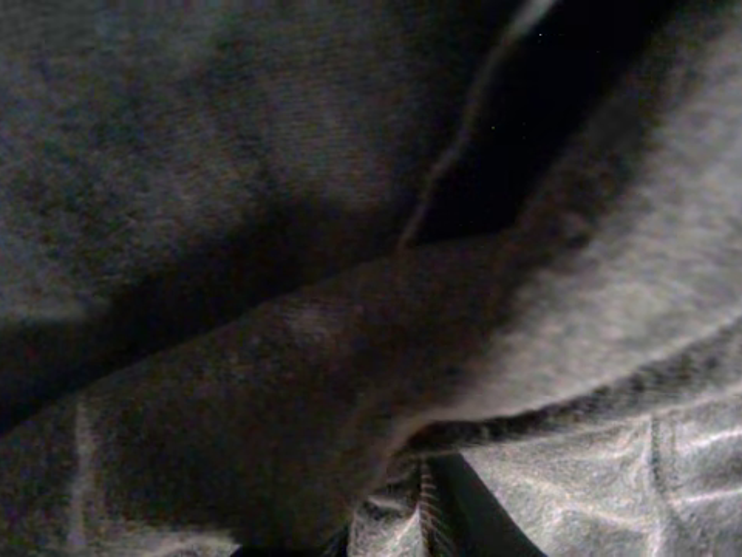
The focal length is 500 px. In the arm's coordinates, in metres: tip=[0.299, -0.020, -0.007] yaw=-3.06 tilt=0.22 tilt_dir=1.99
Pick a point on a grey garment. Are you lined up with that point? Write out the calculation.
Grey garment: pixel (110, 194)
Going straight down, the gripper lands at: (385, 461)
Error right in the picture ≈ -0.038 m
Error up in the picture ≈ 0.053 m
Picture right, in the arm's axes = (cos(yaw), sin(yaw)) = (cos(-3.06), sin(-3.06)) = (-0.997, -0.082)
Picture up, in the arm's axes = (-sin(yaw), cos(yaw)) = (0.082, -0.997)
Move = error right × picture right + error up × picture up = -0.038 × (-0.997, -0.082) + 0.053 × (0.082, -0.997) = (0.042, -0.050) m
New position = tip + move = (0.299, -0.020) + (0.042, -0.050) = (0.341, -0.070) m
Length of the move = √(0.042² + (-0.050)²) = 0.065 m
Lined up (within 0.02 m)? 0.065 ≥ 0.02, so no
